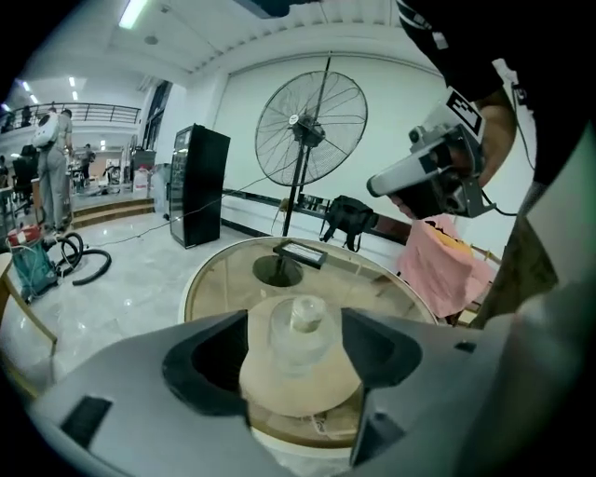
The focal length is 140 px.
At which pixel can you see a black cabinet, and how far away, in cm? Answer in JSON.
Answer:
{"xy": [197, 183], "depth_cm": 101.8}

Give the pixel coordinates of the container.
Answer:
(298, 321)

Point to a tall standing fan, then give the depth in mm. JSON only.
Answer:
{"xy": [312, 128], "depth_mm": 750}

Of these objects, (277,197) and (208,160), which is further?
(277,197)

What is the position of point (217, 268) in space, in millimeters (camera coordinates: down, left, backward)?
(73, 207, -328)

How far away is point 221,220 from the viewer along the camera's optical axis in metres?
1.930

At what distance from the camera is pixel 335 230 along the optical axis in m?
1.406

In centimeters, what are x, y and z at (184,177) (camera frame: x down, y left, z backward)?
(-51.1, 91.8, -90.1)

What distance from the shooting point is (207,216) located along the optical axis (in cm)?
122.7

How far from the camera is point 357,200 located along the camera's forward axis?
4.336 feet

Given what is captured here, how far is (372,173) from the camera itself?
1292mm

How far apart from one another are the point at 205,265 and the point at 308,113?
3.290ft

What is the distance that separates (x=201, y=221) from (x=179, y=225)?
0.721 ft

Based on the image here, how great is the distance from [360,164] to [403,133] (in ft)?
1.963

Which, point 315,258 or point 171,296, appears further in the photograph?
point 171,296

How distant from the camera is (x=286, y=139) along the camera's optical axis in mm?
805

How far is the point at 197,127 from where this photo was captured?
0.800 metres

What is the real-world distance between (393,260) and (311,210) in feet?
3.595

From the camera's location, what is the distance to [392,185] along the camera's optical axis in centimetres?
13.8

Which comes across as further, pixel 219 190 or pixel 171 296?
pixel 219 190
